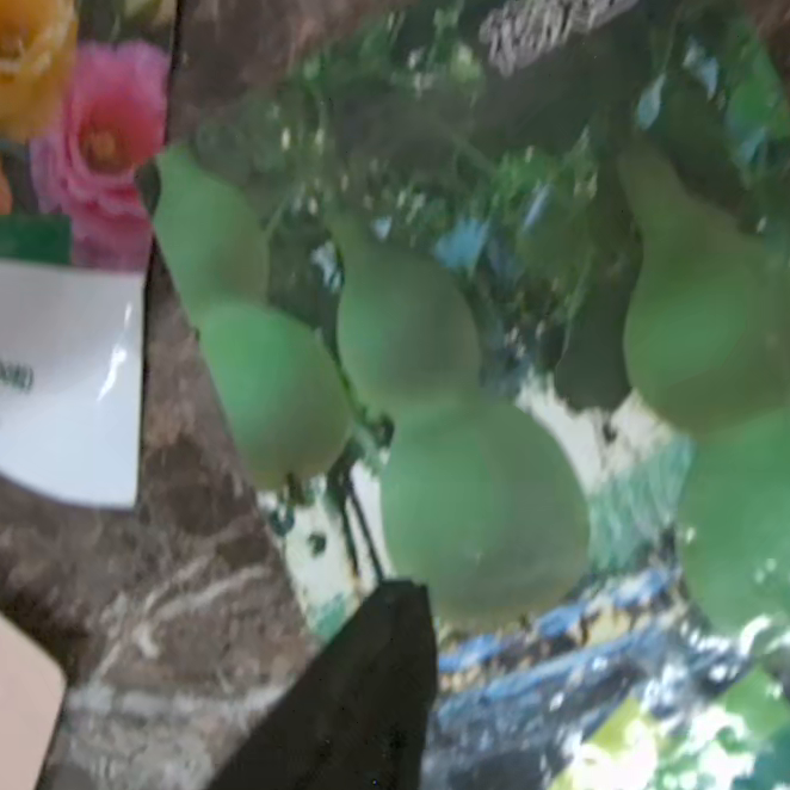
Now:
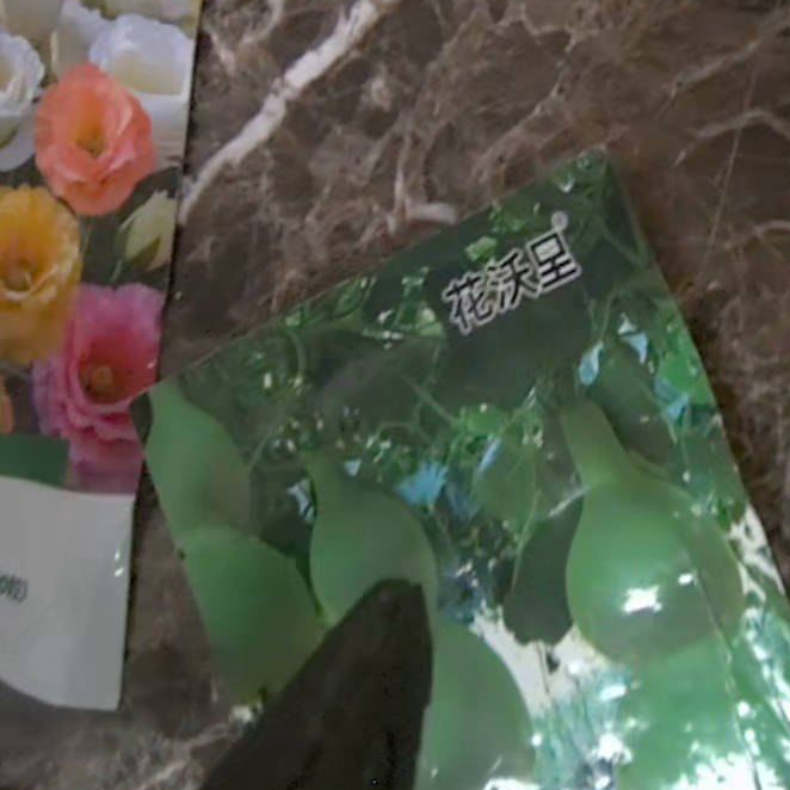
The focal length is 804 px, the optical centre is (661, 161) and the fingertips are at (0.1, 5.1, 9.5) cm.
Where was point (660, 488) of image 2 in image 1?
[731, 240]
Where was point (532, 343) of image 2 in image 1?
[584, 79]
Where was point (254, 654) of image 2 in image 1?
[278, 442]
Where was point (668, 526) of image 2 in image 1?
[740, 283]
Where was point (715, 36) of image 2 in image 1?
out of view
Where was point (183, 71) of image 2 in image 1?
out of view
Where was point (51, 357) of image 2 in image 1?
[49, 130]
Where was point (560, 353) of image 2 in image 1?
[616, 90]
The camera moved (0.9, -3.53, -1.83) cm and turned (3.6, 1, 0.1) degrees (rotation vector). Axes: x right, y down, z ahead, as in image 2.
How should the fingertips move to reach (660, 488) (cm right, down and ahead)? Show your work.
Match in image 1: (731, 240)
Lens distortion: small, but non-square pixels can throw off triangulation
Estimated depth ≈ 14.4 cm
Right of the camera ≈ 0.0 cm
Down from the camera ≈ 5.5 cm
Offset = (right, down, depth) - fingertips = (0.0, 5.5, 14.4) - (0.1, 5.1, 9.5) = (-0.1, 0.4, 4.9) cm
Between the fingers? no
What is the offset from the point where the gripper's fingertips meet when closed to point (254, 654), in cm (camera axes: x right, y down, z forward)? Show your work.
Match in image 1: (278, 442)
Lens distortion: small, but non-square pixels can throw off triangulation
Estimated depth ≈ 16.2 cm
Right of the camera ≈ -8.2 cm
Down from the camera ≈ 9.3 cm
Offset = (right, down, depth) - fingertips = (-8.2, 9.3, 16.2) - (0.1, 5.1, 9.5) = (-8.3, 4.2, 6.7) cm
Between the fingers? no
